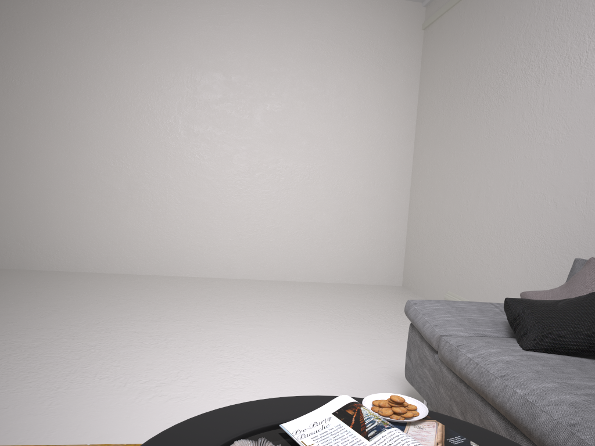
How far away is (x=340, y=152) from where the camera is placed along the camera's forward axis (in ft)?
18.8

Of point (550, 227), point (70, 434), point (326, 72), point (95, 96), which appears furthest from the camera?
point (326, 72)

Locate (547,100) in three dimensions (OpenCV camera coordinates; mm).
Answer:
(1531, -826, 3443)

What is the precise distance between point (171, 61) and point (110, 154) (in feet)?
3.77

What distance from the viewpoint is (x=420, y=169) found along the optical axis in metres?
5.62

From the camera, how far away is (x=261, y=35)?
5.49m

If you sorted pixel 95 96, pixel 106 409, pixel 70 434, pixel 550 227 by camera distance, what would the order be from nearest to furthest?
pixel 70 434 < pixel 106 409 < pixel 550 227 < pixel 95 96

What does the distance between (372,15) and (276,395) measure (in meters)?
4.53

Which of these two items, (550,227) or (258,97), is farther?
(258,97)

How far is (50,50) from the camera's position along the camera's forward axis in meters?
5.15

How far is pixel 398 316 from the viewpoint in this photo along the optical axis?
4.41 metres

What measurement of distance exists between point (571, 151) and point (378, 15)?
3263 mm

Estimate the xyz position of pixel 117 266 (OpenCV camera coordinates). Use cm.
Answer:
(-210, 45, 540)

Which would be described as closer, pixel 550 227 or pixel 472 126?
pixel 550 227

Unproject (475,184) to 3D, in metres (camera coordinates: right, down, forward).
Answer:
(1.33, -0.33, 4.36)

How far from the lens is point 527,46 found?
146 inches

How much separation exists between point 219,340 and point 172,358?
0.44 metres

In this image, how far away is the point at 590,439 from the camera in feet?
4.23

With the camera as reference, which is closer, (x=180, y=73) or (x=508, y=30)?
(x=508, y=30)

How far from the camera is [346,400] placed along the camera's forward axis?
49.3 inches

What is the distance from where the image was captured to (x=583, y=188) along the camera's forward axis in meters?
3.04

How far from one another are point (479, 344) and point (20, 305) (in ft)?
11.2

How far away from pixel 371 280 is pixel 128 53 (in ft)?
11.7
